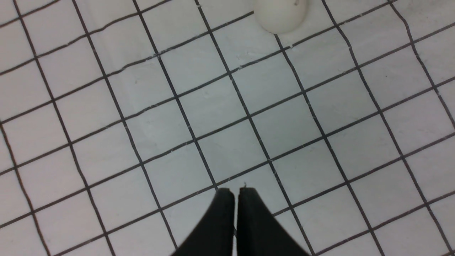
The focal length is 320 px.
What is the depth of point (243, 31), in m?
0.274
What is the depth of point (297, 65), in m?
0.268
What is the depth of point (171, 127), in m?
0.267
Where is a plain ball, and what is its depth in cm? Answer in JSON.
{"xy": [278, 13], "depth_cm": 25.1}
